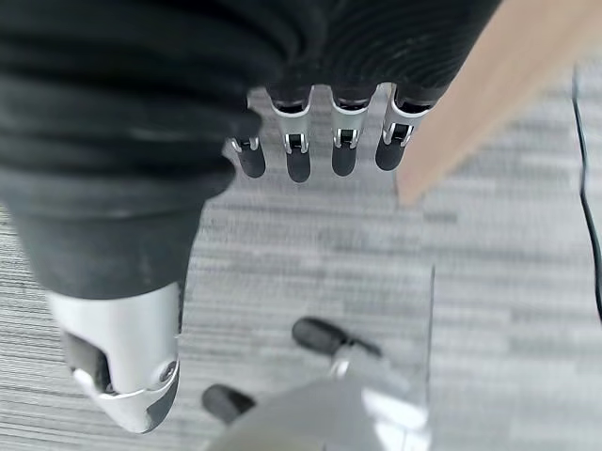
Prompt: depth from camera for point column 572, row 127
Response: It's roughly 21.1 in from the lens.

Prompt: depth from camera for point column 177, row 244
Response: It's roughly 2.6 in from the lens.

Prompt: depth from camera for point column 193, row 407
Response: It's roughly 20.9 in from the lens.

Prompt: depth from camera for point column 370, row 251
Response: It's roughly 21.0 in from the lens.

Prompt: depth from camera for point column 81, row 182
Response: It's roughly 2.0 in from the lens.

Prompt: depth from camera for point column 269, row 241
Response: It's roughly 21.5 in from the lens.

